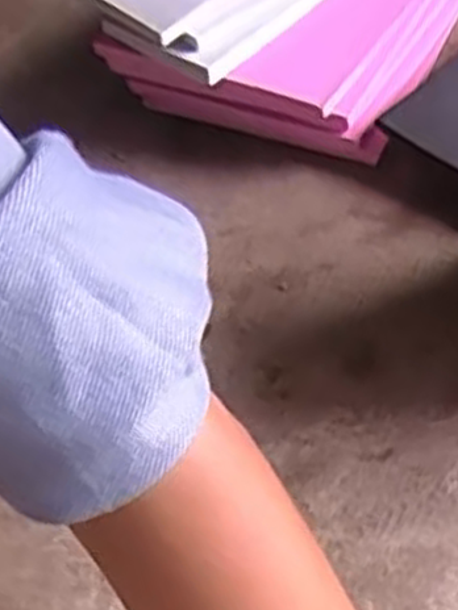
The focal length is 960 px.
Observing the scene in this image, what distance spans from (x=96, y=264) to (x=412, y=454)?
0.43 meters

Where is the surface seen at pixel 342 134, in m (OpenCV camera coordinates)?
(0.095, -0.140, 0.810)

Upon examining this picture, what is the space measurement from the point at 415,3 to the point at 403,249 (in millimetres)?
253

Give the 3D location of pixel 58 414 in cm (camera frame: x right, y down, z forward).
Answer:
(-4.2, 2.8, 24.3)

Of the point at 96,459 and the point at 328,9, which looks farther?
the point at 328,9

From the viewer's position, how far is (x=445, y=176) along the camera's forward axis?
768 mm

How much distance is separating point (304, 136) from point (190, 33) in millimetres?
124

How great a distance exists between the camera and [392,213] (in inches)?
31.01

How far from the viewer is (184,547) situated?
0.25m

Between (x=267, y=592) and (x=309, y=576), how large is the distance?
18mm

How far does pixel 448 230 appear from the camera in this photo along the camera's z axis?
76.7 cm

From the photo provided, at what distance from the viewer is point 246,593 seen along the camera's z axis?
0.26 metres

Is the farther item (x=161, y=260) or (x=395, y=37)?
(x=395, y=37)

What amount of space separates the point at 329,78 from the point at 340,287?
17.4cm

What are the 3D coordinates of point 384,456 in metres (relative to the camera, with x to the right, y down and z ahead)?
(0.105, 0.102, 0.637)

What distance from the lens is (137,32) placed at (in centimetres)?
82.1

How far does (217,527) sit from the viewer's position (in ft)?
0.85

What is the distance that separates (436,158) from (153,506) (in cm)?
57.3

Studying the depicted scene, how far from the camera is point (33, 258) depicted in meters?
0.24

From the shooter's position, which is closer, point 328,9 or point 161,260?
point 161,260

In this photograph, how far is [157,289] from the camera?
25.9 centimetres
